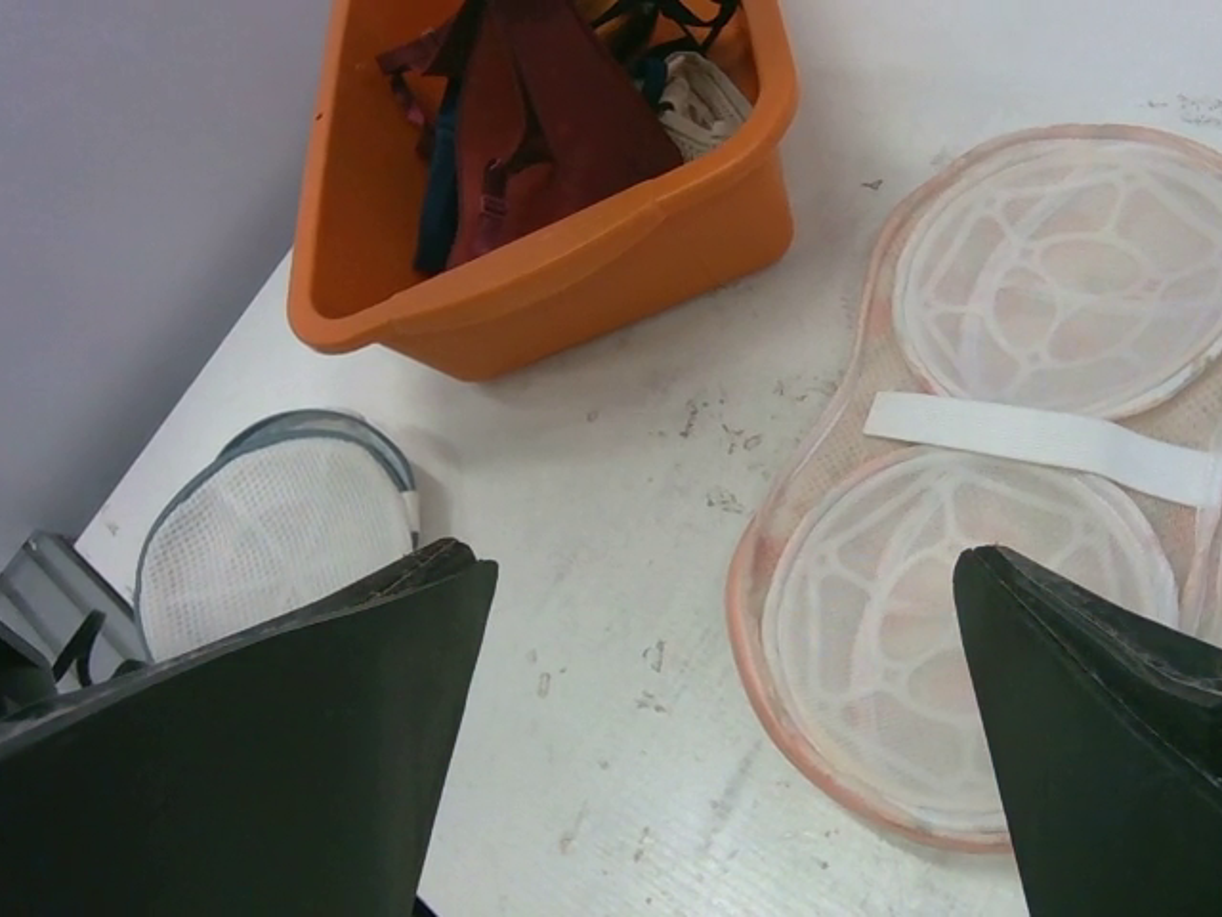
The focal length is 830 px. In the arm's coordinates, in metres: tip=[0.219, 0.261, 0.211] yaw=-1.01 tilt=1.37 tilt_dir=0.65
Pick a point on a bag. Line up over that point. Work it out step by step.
Bag: at (558, 138)
Spot straight below the gripper: (928, 727)
Offset right in the picture ≈ -0.147 m
Offset up in the picture ≈ 0.291 m
Picture right, in the arm's axes = (cos(yaw), sin(yaw)) = (cos(-1.01), sin(-1.01)) = (0.532, -0.847)
Picture up, in the arm's axes = (-sin(yaw), cos(yaw)) = (0.847, 0.532)
Move = offset right × picture right + offset up × picture up = -0.147 × (0.532, -0.847) + 0.291 × (0.847, 0.532) = (0.168, 0.279) m
Target = tip + move = (0.219, 0.261) + (0.168, 0.279) = (0.387, 0.540) m
Distance to move = √(0.168² + 0.279²) = 0.326 m
Already lined up (within 0.02 m)? 0.326 ≥ 0.02, so no
